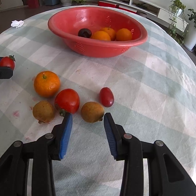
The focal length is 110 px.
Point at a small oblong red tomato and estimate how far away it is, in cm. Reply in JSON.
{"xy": [106, 97], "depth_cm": 13.9}
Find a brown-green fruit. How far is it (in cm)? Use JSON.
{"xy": [91, 111], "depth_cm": 12.1}
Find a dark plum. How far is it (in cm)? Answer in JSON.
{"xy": [85, 32], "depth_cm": 21.3}
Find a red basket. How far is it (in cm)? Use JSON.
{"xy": [68, 23], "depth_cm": 22.4}
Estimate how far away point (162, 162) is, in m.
0.044
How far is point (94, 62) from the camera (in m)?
0.190
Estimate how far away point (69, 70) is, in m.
0.180
